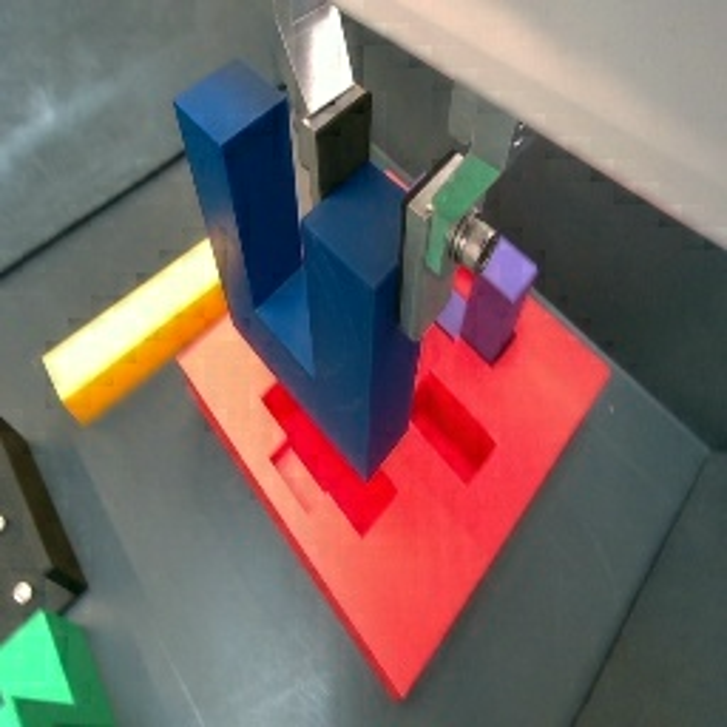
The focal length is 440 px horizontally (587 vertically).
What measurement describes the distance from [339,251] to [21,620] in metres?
0.320

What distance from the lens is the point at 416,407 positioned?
0.354 meters

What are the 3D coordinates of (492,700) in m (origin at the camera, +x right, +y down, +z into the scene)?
(0.090, 0.166, 0.288)

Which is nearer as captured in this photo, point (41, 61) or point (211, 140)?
point (211, 140)

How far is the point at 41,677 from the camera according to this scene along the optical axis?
9.94 inches

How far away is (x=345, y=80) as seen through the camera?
139mm

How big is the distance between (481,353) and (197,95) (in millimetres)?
235

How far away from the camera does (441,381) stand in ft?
1.060

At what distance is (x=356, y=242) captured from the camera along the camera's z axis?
138 mm

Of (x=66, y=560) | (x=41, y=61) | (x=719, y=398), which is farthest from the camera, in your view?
(x=41, y=61)

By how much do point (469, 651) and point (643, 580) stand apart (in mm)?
136

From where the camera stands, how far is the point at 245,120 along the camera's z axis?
0.544 feet

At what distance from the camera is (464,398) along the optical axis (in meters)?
0.317

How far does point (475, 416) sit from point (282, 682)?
0.188m

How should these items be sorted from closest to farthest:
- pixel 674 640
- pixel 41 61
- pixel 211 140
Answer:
pixel 211 140 < pixel 674 640 < pixel 41 61

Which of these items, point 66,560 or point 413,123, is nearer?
point 66,560

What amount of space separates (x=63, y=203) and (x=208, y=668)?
1.229 feet

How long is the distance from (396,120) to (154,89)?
267 mm

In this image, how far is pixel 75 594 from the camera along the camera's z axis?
1.004ft

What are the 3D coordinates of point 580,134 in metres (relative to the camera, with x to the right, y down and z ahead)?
(0.033, -0.025, 0.064)

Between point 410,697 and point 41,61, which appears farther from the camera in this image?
point 41,61

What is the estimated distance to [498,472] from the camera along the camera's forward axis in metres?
0.295

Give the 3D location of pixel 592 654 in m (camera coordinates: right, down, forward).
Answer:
(0.161, 0.149, 0.299)
